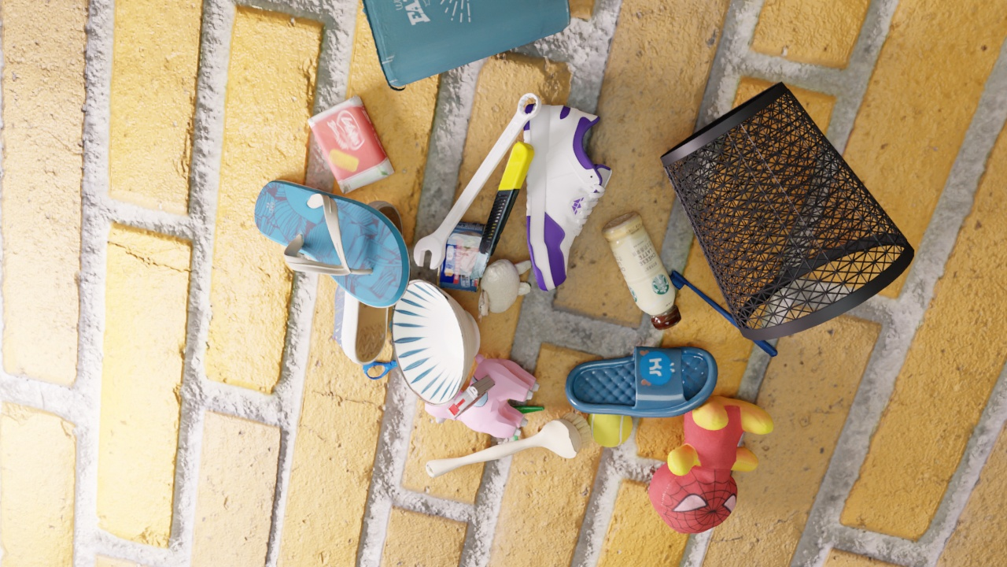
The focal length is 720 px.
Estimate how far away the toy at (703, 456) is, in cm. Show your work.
Edge pixels: (741, 400), (674, 530)
Actual size across the line of sight ≈ 20.8 cm
Size in the image = √((741 - 674)² + (530 - 400)²) = 146 px
Distance = focal length × actual size / size in the image = 720 × 20.8 / 146 = 102.6 cm
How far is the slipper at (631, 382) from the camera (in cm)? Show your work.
Edge pixels: (565, 382), (716, 382)
Actual size across the line of sight ≈ 21.0 cm
Size in the image = 716 - 565 = 151 px
Distance = focal length × actual size / size in the image = 720 × 21.0 / 151 = 100.1 cm
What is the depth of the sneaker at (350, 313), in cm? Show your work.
Edge pixels: (377, 200), (354, 363)
Actual size across the line of sight ≈ 23.2 cm
Size in the image = √((377 - 354)² + (363 - 200)²) = 165 px
Distance = focal length × actual size / size in the image = 720 × 23.2 / 165 = 101.2 cm
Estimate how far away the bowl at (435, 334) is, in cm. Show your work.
Edge pixels: (430, 282), (430, 403)
Actual size across the line of sight ≈ 17.0 cm
Size in the image = 403 - 282 = 121 px
Distance = focal length × actual size / size in the image = 720 × 17.0 / 121 = 101.2 cm
